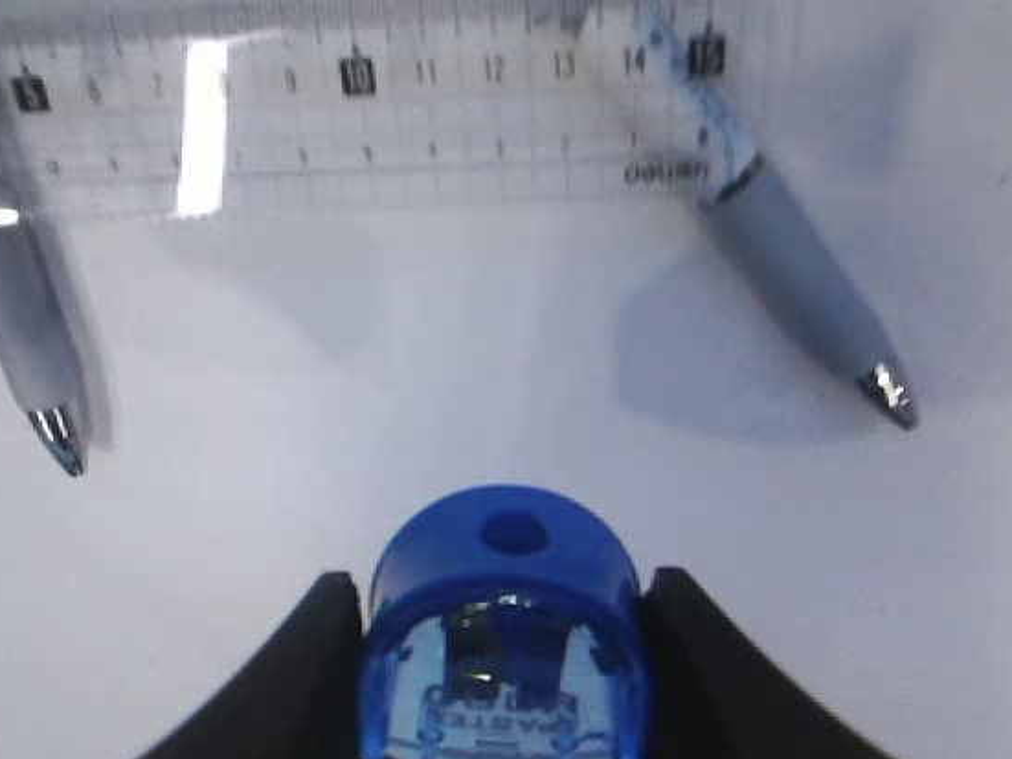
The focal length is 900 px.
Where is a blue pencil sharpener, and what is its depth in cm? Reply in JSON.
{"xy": [506, 664], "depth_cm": 10.5}
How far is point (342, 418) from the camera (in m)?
0.172
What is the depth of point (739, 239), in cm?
14.3
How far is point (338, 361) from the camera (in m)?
0.167
